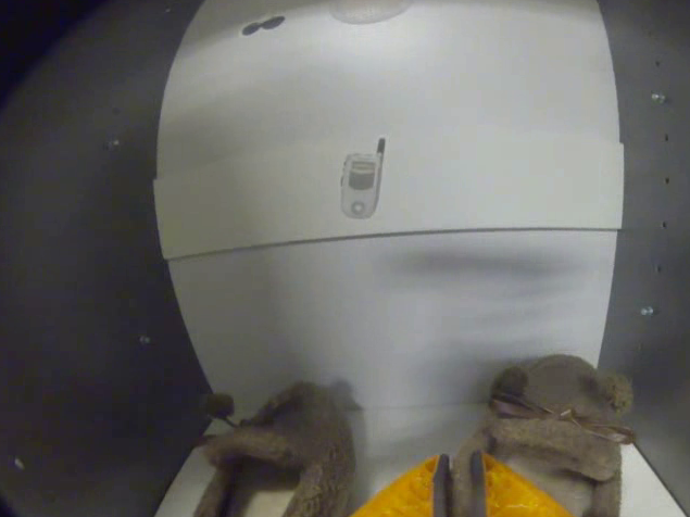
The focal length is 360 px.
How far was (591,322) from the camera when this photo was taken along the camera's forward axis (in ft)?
0.71

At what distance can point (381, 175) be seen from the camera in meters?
0.23

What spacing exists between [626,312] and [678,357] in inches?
2.63

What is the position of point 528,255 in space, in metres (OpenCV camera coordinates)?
(0.122, -0.005, 0.217)

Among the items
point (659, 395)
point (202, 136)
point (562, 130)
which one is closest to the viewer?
point (659, 395)

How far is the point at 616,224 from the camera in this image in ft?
0.64

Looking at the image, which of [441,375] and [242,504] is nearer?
[242,504]

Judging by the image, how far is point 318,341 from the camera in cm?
26.4

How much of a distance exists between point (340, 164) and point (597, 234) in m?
0.18

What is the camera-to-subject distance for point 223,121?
24.3 centimetres

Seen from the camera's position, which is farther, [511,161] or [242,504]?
[511,161]

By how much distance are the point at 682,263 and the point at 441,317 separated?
16.5 centimetres

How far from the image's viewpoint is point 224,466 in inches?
6.20

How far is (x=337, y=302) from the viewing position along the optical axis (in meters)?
0.25

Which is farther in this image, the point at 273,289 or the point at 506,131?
the point at 273,289

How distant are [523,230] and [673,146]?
11.9 cm

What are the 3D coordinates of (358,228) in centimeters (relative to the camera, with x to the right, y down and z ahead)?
(0.8, -2.3, 23.9)

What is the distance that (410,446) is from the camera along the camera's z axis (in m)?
0.21

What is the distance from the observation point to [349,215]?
0.24 metres

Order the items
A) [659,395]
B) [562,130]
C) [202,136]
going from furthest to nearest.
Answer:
[202,136] → [562,130] → [659,395]

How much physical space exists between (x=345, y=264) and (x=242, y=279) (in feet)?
0.27

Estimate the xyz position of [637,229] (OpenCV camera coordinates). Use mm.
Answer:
(181, -31, 172)

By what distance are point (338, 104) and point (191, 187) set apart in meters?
0.13
